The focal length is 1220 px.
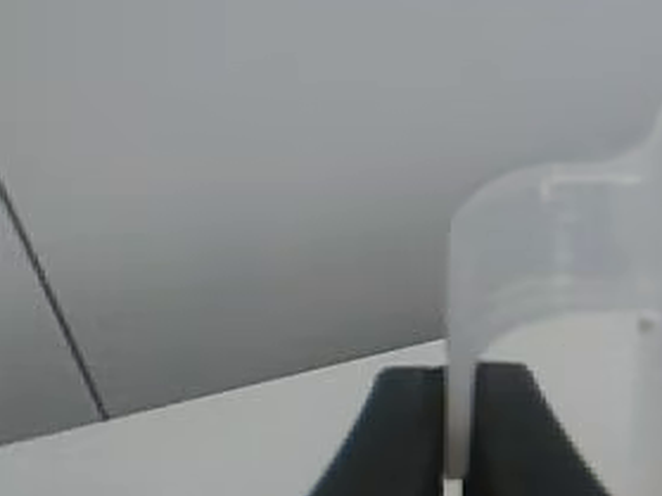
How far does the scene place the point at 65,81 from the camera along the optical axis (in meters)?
0.538

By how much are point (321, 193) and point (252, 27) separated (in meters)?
0.091

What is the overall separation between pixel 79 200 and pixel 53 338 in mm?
78

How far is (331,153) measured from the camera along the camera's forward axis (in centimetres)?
57.0

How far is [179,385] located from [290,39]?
20.0cm

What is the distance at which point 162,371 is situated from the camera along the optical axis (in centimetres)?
63.2

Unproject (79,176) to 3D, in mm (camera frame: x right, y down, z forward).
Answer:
(-112, -32, 565)

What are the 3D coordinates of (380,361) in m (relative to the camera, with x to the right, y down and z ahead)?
(0.022, 0.048, 0.529)

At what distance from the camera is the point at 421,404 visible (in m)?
0.109

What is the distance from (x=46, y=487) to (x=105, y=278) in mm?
116

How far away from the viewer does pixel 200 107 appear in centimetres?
55.1

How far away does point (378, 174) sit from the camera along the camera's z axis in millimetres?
578

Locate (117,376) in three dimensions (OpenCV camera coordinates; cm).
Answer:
(-10.5, 6.3, 63.2)

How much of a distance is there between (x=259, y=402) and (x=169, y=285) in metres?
0.102

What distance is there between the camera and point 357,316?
625 mm

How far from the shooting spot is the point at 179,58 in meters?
0.536

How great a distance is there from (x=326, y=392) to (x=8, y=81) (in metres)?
0.188

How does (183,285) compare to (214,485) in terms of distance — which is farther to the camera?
(183,285)

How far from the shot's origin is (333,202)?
585mm
